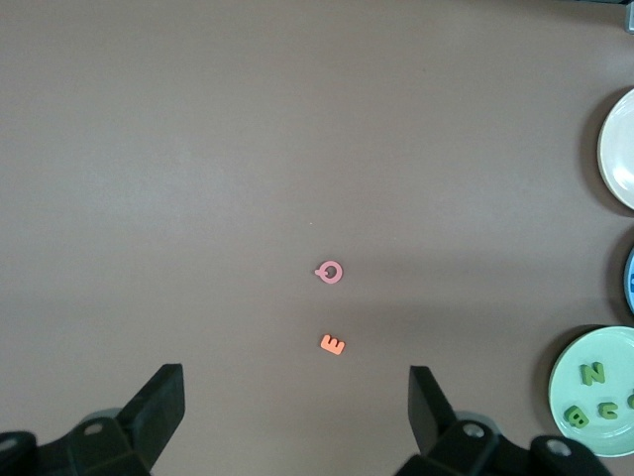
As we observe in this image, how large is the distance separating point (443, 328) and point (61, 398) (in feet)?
1.86

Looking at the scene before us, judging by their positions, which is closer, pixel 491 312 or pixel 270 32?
pixel 270 32

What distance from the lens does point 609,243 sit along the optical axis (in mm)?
585

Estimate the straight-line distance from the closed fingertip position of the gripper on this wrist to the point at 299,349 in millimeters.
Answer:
413

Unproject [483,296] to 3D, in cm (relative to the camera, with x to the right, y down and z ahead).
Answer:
(24.7, 8.1, 57.7)

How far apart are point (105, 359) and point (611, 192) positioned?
79.3 cm

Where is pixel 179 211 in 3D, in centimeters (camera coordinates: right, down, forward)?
(-20.0, -4.3, 54.6)

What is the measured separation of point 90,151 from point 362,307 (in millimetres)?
446

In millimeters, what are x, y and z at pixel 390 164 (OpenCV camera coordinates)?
(103, -114, 559)

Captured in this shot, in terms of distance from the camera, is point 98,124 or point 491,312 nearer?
point 98,124

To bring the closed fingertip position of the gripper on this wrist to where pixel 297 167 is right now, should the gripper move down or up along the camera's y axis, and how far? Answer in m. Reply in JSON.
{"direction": "up", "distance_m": 0.170}

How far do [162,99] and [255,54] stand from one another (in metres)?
0.14

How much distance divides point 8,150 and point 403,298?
59.8cm

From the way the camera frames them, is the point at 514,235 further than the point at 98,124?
Yes

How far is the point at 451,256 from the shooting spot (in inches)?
22.48

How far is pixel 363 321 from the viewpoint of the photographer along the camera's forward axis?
569mm

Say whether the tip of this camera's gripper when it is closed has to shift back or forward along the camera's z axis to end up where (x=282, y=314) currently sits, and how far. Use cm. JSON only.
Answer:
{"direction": "forward", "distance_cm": 39.7}

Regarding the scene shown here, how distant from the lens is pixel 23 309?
1.775 ft

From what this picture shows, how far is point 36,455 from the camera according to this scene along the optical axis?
99 millimetres

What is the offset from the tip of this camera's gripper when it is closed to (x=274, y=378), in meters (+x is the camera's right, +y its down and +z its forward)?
(-0.057, 0.139, 0.402)

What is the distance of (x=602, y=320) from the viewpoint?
23.22 inches

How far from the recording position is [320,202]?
1.826 feet

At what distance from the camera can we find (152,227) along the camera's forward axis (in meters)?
0.55

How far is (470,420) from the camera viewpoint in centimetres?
11.1

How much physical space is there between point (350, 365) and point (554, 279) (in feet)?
1.11
